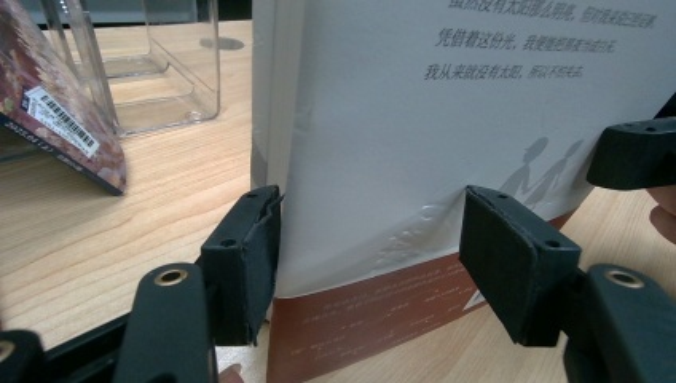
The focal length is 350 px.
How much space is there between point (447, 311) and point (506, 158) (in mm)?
100

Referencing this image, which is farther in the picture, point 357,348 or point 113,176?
point 113,176

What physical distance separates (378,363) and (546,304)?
4.50 inches

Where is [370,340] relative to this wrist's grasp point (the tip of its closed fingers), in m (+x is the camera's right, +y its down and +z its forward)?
(0.003, 0.057, 0.035)

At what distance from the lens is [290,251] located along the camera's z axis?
81mm

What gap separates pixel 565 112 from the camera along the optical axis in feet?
0.307

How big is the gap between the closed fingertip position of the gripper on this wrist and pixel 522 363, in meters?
0.129

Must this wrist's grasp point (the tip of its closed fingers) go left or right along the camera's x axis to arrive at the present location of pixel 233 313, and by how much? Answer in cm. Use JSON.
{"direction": "left", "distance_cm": 3.0}

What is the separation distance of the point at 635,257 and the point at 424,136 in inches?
11.02

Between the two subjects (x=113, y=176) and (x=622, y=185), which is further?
(x=113, y=176)

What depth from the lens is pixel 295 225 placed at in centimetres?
7.6

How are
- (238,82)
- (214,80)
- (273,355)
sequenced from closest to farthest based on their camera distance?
(273,355), (214,80), (238,82)

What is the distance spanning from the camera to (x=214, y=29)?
25.5 centimetres

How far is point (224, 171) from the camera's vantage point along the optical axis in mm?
246

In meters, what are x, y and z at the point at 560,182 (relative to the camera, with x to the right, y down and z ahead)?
(0.078, -0.003, 0.120)

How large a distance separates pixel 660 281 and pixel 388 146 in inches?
11.21

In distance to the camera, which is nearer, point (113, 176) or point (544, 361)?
point (544, 361)

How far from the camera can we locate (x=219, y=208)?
218 mm

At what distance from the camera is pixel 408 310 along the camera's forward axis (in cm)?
14.0

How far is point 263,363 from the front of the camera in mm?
151

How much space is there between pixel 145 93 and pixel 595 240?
39.7 centimetres

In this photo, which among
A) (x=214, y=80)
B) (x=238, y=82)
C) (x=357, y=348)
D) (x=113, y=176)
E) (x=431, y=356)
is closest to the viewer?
(x=357, y=348)

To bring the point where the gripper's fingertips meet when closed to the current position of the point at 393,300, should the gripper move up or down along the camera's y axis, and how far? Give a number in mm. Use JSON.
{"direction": "down", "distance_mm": 32}

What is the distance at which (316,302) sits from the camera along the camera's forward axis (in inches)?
3.90

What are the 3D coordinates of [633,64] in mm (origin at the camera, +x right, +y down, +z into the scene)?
(81, -35, 94)

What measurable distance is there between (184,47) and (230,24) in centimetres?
25.3

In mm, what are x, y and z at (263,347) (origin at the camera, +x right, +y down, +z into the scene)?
(-34, 70, 156)
